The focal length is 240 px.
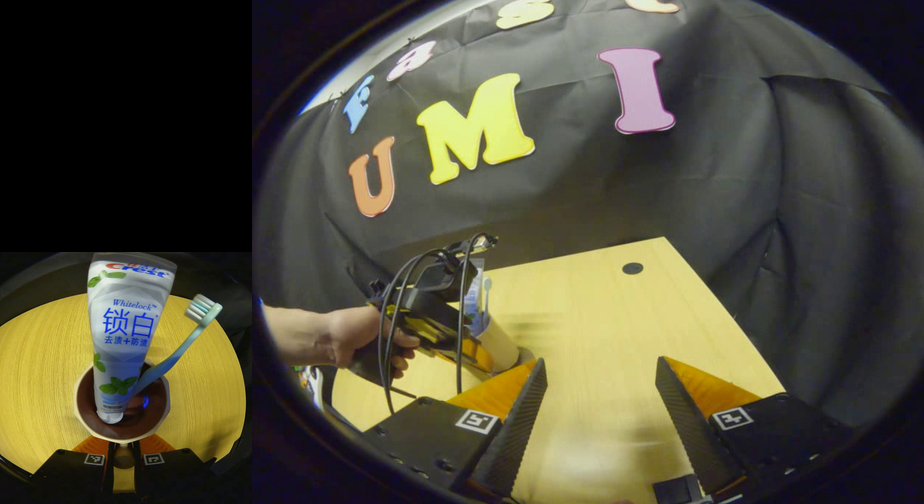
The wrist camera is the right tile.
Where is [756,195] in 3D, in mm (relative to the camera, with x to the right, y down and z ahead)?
(512, -205, 568)

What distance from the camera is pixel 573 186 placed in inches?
23.85

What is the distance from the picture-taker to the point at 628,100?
0.474 metres

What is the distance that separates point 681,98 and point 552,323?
70.7 centimetres

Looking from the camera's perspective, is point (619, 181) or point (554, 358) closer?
point (554, 358)

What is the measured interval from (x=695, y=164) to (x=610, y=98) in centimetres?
30.3

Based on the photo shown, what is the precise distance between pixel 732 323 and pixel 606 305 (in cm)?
25.7

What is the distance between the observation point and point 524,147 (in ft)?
1.841

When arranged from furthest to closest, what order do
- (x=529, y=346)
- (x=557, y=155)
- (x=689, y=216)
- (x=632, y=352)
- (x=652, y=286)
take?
(x=689, y=216) → (x=557, y=155) → (x=652, y=286) → (x=529, y=346) → (x=632, y=352)

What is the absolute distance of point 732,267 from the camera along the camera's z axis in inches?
28.86

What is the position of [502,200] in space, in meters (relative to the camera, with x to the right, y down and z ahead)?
(-0.244, -0.167, 0.626)

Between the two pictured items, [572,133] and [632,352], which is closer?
[632,352]

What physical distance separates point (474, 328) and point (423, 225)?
0.573 metres

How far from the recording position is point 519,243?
0.683m

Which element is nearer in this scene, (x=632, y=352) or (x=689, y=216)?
(x=632, y=352)

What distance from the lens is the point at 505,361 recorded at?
32.9cm

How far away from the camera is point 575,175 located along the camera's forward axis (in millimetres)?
591

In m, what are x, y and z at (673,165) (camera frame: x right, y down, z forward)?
(0.228, -0.267, 0.571)

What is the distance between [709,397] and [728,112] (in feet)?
2.396

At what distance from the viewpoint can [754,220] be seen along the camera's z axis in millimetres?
615

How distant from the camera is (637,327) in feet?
1.356

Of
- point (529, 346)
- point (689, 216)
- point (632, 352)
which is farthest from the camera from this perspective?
point (689, 216)

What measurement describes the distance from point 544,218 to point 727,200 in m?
0.543
